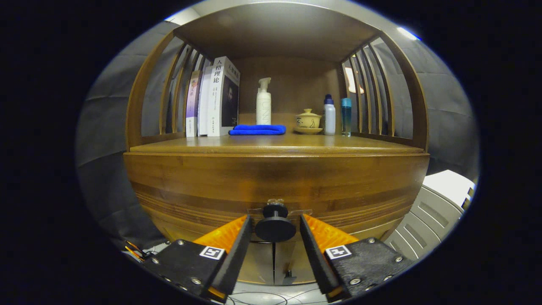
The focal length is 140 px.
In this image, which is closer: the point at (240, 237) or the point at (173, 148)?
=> Looks like the point at (240, 237).
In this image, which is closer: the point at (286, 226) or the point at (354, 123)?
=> Looks like the point at (286, 226).
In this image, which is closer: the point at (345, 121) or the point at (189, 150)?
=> Looks like the point at (189, 150).
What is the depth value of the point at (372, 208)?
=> Somewhere near 15.4 cm.
